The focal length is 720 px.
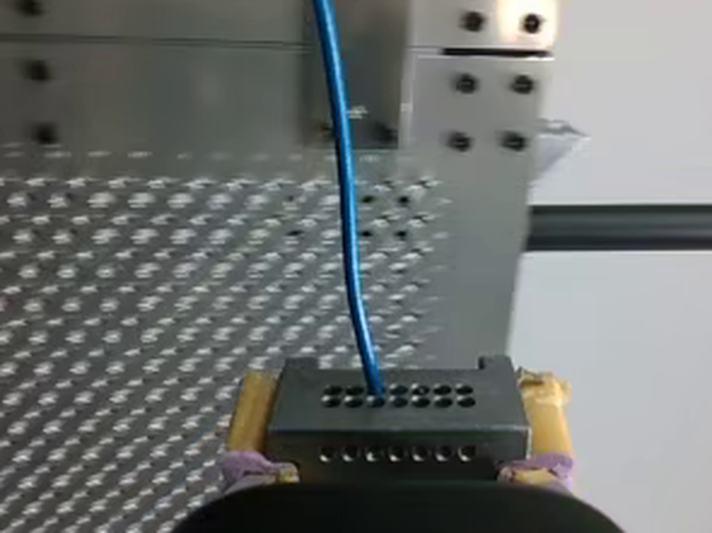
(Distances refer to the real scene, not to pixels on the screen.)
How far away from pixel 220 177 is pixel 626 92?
9.15 inches

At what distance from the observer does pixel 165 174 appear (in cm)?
39.1

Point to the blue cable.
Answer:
(343, 165)

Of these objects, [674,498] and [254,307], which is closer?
[254,307]

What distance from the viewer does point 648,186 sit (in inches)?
17.27

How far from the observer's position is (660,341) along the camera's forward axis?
1.603 ft

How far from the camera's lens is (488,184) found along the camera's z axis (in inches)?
16.00

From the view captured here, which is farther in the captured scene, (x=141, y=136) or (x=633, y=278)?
(x=633, y=278)

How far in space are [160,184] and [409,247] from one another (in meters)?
0.14

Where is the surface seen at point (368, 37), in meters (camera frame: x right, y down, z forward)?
(0.006, -0.115, 0.369)

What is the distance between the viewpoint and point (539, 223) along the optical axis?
433 mm

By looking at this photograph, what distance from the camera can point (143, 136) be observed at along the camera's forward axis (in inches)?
15.06

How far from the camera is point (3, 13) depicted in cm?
35.8

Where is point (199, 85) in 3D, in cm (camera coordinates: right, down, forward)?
(-7.9, -9.1, 37.6)

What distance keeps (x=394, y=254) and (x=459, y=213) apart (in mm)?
44

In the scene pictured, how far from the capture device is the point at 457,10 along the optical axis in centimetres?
37.3

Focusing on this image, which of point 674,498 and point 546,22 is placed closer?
point 546,22

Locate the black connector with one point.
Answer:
(397,430)

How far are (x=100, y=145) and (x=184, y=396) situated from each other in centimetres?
15.3
